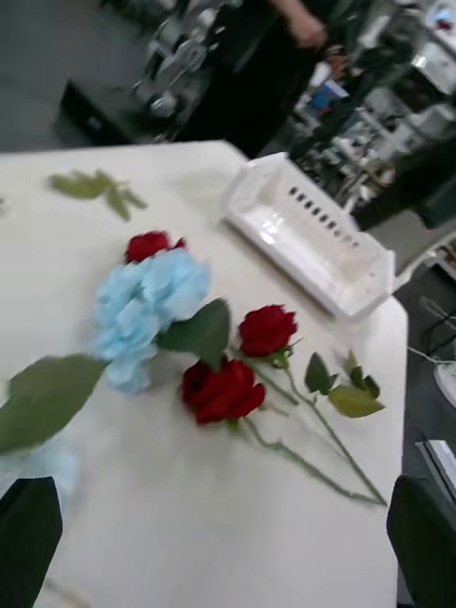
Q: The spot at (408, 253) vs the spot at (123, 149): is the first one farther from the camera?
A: yes
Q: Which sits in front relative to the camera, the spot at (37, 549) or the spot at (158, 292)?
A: spot at (37, 549)
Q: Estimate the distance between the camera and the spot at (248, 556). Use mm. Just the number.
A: 343
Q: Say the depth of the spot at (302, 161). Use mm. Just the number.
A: 1230
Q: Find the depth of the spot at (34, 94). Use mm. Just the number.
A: 2216
